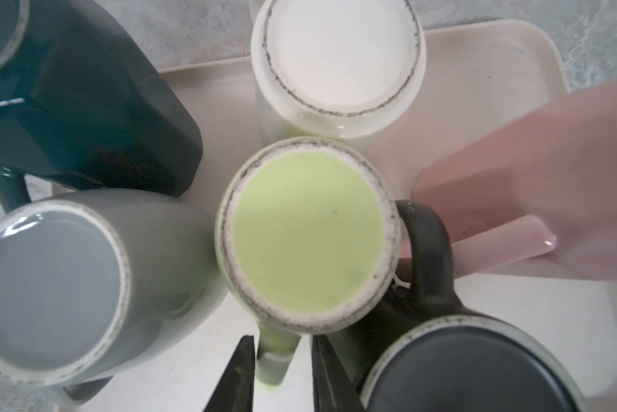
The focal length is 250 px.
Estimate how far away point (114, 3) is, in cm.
22.5
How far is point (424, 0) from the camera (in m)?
0.225
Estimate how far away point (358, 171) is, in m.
0.093
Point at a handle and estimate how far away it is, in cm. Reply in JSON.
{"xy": [7, 183], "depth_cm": 10.3}
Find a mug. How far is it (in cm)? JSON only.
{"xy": [94, 281], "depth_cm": 8.1}
